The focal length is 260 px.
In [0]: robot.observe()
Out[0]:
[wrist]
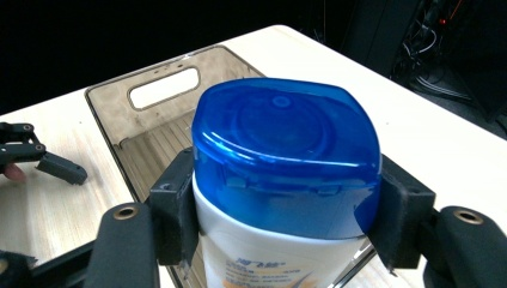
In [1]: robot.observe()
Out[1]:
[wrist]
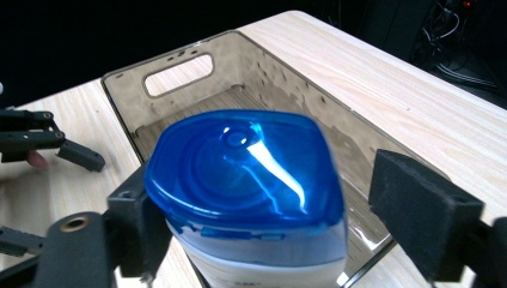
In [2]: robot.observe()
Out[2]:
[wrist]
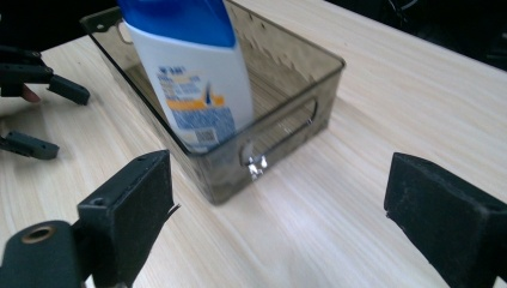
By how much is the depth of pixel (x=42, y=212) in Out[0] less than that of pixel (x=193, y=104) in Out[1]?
3.3 in
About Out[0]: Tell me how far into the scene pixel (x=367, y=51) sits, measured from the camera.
About 47.3 in
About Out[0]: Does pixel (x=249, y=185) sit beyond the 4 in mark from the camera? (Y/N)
N
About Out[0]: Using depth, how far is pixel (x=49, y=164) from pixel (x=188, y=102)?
About 6.2 in
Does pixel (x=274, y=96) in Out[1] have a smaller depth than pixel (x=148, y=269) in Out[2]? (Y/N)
N
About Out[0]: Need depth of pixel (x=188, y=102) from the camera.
About 13.0 in
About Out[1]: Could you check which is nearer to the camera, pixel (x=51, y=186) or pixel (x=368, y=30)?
Pixel (x=51, y=186)
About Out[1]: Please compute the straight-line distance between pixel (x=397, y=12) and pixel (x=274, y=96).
About 42.4 in
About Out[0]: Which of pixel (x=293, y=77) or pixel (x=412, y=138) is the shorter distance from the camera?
Pixel (x=412, y=138)
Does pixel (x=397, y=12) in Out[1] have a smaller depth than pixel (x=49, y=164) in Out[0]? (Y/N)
N
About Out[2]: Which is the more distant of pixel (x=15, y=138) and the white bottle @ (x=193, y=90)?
Pixel (x=15, y=138)
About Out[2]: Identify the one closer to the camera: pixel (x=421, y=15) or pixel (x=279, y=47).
Pixel (x=279, y=47)
